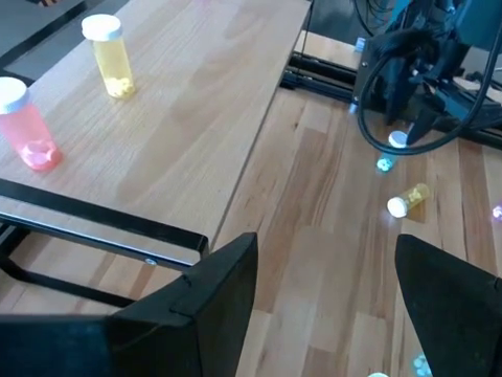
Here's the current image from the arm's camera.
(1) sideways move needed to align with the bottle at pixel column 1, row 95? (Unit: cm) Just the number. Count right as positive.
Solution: -19.0
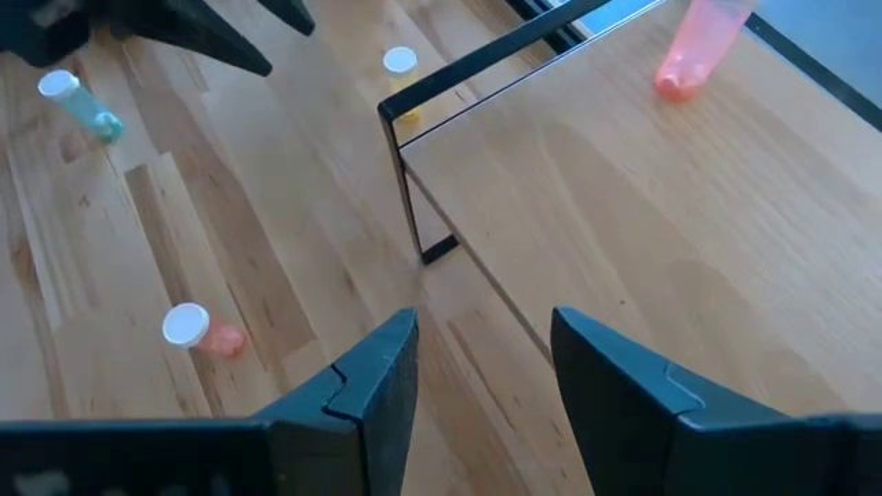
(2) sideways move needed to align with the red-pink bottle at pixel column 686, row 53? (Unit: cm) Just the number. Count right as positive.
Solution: 9.9
